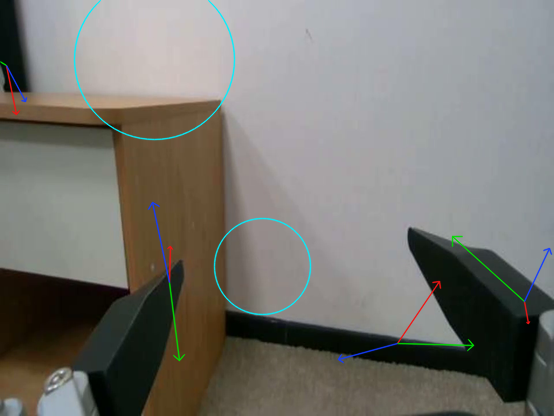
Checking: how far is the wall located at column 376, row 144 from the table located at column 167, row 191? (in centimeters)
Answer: 41.0 cm
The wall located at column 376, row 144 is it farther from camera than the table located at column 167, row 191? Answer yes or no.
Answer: Yes
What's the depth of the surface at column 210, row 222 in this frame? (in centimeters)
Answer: 58.1 cm
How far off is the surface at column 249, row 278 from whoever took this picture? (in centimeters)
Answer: 70.0 cm
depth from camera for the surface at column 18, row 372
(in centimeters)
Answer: 50.7 cm
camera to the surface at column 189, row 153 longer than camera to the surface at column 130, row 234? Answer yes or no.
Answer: Yes
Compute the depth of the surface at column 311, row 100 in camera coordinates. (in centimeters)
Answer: 57.7 cm
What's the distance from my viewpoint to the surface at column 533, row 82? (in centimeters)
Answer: 50.3 cm
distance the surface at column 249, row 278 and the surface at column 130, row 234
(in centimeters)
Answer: 39.7 cm
